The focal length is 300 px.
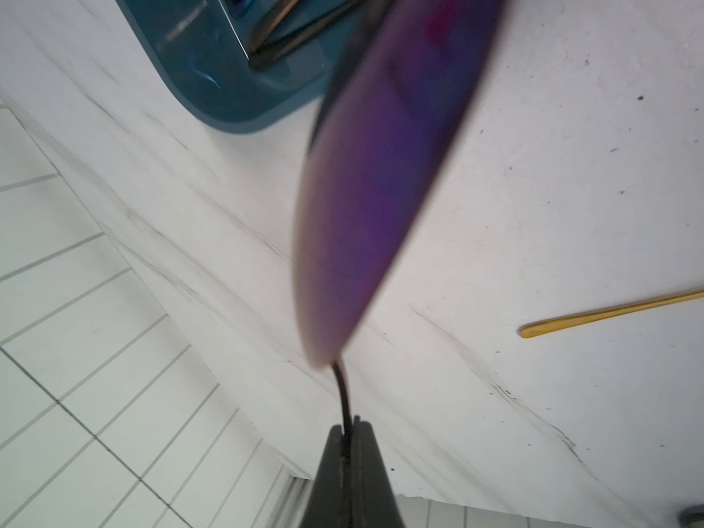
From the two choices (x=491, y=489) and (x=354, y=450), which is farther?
(x=491, y=489)

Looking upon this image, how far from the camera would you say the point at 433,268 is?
0.762 ft

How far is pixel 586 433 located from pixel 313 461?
0.380 m

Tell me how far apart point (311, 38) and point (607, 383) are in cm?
31.1

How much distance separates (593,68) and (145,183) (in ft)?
1.157

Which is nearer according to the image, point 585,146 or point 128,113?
point 585,146

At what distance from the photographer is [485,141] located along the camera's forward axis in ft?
0.584

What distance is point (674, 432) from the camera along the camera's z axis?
23.8cm

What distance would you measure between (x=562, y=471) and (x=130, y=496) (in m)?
0.502

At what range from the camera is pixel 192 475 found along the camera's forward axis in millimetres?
430

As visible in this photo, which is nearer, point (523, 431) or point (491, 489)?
point (523, 431)

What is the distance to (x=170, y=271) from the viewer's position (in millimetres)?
349

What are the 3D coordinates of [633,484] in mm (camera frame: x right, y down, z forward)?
(261, 192, 279)

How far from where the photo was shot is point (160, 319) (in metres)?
0.417

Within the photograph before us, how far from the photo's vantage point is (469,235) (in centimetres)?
21.0

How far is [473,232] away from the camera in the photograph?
0.208 meters

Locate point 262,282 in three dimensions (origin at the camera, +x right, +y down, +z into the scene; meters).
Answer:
(-0.092, 0.018, 0.305)
